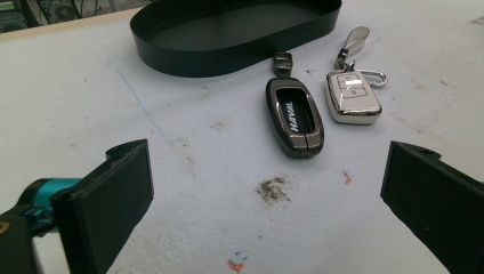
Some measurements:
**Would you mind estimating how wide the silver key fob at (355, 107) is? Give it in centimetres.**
4.0 cm

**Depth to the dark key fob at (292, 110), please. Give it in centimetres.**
20.3 cm

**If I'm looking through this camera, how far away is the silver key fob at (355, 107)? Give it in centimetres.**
20.7 cm

